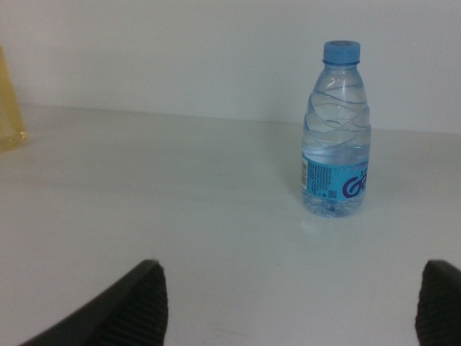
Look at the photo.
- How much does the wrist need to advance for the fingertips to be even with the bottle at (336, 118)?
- 273 millimetres.
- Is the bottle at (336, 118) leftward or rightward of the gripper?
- Right.
